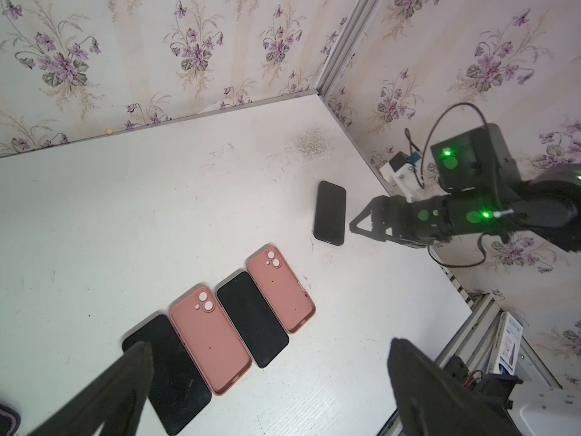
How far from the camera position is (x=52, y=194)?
1.303 ft

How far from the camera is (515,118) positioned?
0.535m

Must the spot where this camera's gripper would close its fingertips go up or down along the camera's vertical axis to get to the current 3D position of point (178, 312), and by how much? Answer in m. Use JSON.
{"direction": "down", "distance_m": 0.098}

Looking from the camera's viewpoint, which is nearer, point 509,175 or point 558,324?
point 509,175

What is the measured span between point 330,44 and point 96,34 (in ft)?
1.891

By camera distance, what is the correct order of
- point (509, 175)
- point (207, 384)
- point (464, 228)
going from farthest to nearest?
point (207, 384), point (464, 228), point (509, 175)

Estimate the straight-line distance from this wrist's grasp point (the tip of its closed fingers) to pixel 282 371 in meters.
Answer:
0.386

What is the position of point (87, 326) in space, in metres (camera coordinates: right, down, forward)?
(-0.305, 0.153, 0.348)

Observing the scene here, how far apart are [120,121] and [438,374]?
2.083ft

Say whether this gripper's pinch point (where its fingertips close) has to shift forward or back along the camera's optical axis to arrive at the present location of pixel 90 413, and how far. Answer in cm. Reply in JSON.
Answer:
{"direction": "back", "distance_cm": 3.4}

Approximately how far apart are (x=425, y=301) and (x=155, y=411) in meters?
0.580

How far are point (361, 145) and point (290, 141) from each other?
0.955ft

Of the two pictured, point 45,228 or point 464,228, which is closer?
point 464,228

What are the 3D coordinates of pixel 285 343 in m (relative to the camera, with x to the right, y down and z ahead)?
(-0.011, 0.210, 0.440)

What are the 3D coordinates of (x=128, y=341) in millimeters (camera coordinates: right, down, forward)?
(-247, 175, 355)

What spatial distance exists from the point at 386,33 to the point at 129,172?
2.288 feet

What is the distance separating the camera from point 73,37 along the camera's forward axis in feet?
1.185

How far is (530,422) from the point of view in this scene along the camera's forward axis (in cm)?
36.6

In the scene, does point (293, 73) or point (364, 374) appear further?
point (293, 73)

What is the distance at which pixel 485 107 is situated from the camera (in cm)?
56.2

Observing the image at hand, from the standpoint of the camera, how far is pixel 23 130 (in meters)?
0.395

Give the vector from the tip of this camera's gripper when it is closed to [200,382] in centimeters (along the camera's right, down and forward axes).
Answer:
(-13.4, 18.8, 27.6)

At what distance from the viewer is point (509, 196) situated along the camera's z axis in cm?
29.1

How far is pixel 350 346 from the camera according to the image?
19.30 inches

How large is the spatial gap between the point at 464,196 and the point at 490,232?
0.051m

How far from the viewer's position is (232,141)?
1.925 ft

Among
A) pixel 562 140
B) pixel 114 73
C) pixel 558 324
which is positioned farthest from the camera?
pixel 558 324
